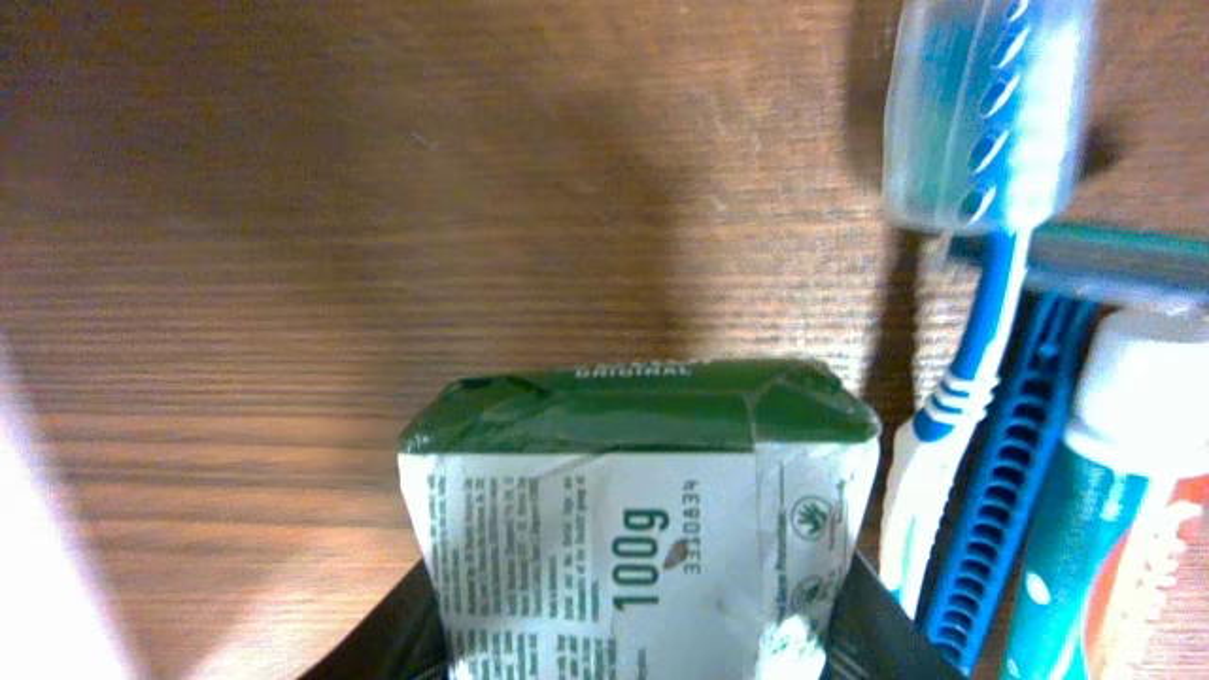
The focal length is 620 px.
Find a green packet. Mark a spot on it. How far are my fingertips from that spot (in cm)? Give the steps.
Where the fingertips would meet: at (597, 562), depth ~ 9.5 cm
Green packet: at (635, 493), depth ~ 6.3 cm
Forward = object depth - fingertip depth = 6.3 - 9.5 = -3.2 cm
Right of the fingertips ~ 0.4 cm
Down from the fingertips ~ -1.9 cm
Distance = sqrt(forward**2 + right**2 + down**2) = sqrt((-3.2)**2 + 0.4**2 + (-1.9)**2) = 3.7 cm
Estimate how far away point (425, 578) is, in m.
0.07
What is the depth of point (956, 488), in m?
0.12
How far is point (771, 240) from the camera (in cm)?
11.3
